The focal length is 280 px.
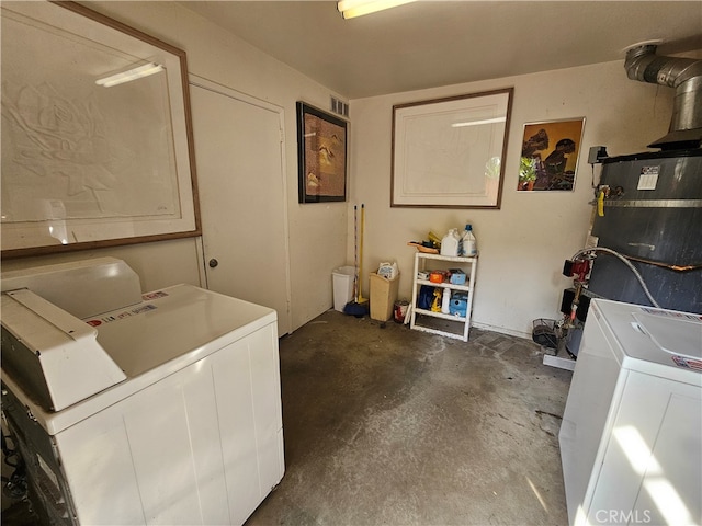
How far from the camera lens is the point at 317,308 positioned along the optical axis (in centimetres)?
328

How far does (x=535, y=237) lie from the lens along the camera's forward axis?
271cm

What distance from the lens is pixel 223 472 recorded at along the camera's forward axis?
1075 millimetres

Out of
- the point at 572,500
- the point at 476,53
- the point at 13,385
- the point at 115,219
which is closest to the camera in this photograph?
the point at 13,385

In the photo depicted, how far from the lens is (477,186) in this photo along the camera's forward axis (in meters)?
2.85

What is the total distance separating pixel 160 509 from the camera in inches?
34.7

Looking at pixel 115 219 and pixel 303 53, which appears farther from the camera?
pixel 303 53

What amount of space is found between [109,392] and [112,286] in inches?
26.2

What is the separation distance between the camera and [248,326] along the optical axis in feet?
3.56

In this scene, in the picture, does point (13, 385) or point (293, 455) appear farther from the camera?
point (293, 455)

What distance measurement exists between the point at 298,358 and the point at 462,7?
8.81 feet

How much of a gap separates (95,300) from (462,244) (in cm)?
271

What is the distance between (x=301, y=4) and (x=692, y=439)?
2.51 m

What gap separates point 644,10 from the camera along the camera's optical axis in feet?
5.29

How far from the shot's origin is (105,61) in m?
1.36

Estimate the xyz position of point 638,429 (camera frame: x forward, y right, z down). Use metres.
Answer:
(0.90, 0.91, 0.53)

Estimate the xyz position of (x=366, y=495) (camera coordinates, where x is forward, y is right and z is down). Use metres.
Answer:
(1.36, 0.08, 1.11)

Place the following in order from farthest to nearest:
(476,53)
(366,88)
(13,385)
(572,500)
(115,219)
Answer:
(366,88) > (476,53) > (115,219) > (572,500) > (13,385)

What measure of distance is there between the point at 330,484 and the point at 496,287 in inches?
94.1

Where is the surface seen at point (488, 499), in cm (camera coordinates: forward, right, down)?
(136, 66, 113)

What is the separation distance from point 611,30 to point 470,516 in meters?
2.90

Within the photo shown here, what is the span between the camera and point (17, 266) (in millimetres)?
1197

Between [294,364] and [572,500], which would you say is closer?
[572,500]
